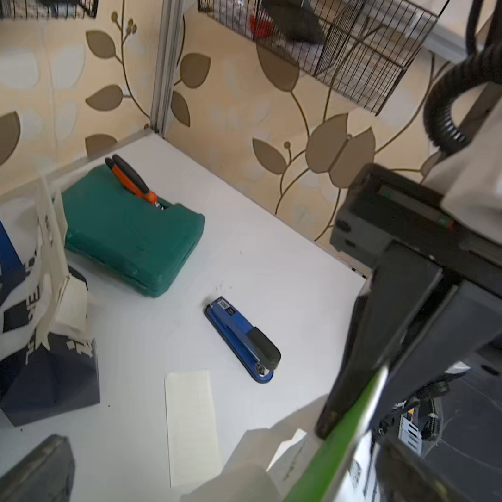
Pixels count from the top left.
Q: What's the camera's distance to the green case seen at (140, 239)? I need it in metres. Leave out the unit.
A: 0.53
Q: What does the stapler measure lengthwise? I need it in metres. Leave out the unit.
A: 0.15
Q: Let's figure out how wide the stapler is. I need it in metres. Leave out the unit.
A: 0.06
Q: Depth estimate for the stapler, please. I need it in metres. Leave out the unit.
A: 0.49
